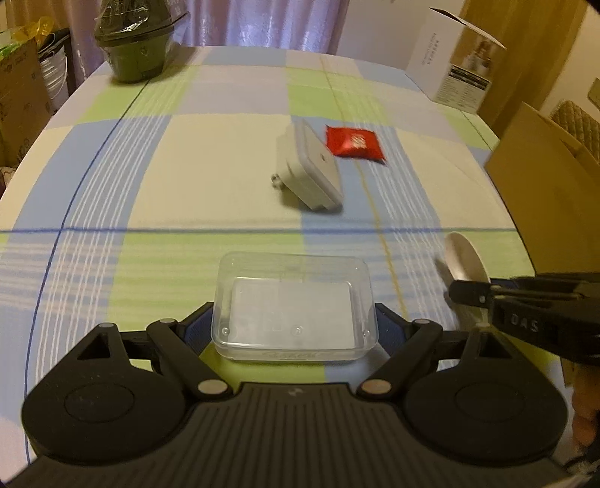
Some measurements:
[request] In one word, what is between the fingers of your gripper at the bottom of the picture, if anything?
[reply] Container
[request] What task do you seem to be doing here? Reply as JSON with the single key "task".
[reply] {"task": "handling a clear plastic container at a table while a second gripper handles a spoon"}
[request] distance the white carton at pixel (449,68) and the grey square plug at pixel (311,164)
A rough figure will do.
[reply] Straight line: 0.43 meters.
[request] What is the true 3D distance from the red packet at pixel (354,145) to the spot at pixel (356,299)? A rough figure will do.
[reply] They're about 0.20 meters apart.
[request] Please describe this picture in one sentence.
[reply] A table with a plaid cloth holds a clear plastic box between black gripper fingers, a pale square plug, a red packet, a wrapped dark green bowl and a white carton, with a spoon and a second gripper at the right.
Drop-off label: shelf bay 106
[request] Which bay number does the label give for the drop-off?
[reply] Shelf bay 106
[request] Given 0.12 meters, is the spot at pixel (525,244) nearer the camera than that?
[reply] No.
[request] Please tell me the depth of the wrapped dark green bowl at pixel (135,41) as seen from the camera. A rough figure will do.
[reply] I'd say 0.27 meters.
